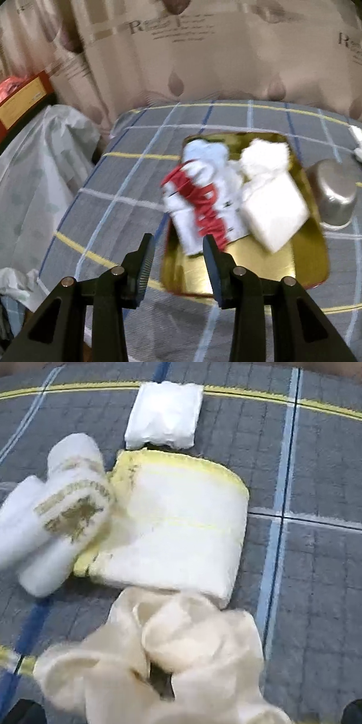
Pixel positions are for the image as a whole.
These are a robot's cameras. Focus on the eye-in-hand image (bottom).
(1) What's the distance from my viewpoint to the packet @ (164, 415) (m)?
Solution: 0.226 m.
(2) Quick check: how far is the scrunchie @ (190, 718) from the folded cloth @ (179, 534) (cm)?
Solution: 8.0 cm.
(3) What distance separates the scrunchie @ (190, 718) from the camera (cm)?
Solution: 10.1 cm.
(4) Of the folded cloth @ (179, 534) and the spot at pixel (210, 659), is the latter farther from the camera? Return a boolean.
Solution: False
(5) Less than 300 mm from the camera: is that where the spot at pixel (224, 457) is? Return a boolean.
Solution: True
